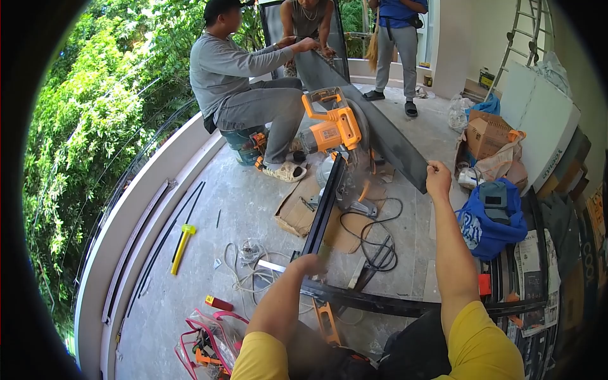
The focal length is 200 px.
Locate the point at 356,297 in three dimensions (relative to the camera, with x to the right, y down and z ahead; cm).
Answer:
(12.6, 36.5, 60.3)

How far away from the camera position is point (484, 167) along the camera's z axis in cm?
78.5

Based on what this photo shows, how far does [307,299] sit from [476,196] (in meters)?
0.877

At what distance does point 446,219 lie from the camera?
1.254 ft

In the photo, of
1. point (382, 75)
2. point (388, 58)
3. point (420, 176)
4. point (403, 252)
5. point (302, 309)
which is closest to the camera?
point (420, 176)

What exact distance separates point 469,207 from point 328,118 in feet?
2.346

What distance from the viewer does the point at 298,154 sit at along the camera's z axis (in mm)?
1202

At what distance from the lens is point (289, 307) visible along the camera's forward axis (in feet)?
1.168

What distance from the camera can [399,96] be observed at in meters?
1.730

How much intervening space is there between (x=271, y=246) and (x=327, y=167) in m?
0.493

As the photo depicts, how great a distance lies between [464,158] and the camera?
3.331ft

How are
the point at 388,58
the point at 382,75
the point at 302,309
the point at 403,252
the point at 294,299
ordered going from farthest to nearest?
the point at 382,75 → the point at 388,58 → the point at 403,252 → the point at 302,309 → the point at 294,299

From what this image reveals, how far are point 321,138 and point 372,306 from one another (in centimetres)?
63.3

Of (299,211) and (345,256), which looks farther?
(299,211)

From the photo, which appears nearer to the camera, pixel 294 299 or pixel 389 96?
pixel 294 299

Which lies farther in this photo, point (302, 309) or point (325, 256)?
point (325, 256)

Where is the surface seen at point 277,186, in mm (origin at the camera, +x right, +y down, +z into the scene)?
(-245, -40, 1082)

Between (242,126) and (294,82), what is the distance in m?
0.480

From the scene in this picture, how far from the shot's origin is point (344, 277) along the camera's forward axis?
2.371ft

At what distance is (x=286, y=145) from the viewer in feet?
3.189

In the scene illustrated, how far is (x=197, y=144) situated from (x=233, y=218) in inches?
34.02

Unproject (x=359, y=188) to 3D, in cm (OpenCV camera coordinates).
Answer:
(17.5, -2.4, 87.8)

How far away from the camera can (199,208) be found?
1007mm
